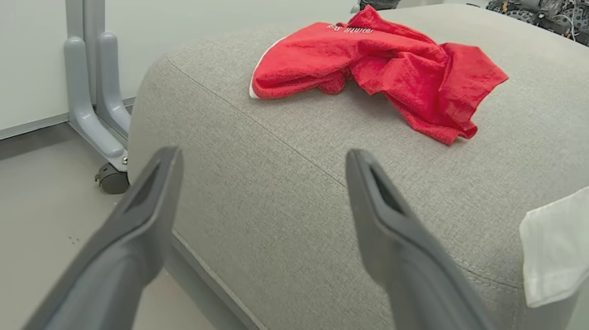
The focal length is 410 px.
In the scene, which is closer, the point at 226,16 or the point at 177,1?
the point at 177,1

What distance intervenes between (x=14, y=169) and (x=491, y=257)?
77.6cm

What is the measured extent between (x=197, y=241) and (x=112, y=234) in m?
0.464

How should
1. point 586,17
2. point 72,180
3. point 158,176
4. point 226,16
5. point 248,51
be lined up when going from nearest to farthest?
point 158,176
point 248,51
point 72,180
point 226,16
point 586,17

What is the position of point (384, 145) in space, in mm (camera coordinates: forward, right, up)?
(416, 89, 21)

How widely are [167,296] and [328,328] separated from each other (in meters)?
0.310

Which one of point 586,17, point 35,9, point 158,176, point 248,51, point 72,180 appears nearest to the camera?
point 158,176

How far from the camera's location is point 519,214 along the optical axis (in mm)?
386

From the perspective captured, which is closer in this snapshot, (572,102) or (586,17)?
(572,102)

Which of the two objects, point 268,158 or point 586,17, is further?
point 586,17

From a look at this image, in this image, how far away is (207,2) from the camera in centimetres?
90.4

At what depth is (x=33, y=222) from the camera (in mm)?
646

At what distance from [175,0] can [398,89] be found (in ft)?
2.010

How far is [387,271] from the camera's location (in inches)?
3.31

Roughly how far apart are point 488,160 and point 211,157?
290 mm

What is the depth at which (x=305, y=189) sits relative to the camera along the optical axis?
399 mm

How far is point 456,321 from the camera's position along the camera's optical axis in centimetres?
6.7

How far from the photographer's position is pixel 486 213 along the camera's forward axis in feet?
1.231

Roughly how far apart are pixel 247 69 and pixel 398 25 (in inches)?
7.16

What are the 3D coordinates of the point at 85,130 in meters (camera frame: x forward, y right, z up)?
(0.756, -0.406, 0.068)

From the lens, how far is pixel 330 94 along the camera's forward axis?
0.465 metres

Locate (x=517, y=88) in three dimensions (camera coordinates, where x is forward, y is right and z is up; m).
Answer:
(0.620, 0.325, 0.113)

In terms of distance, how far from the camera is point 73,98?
2.482ft
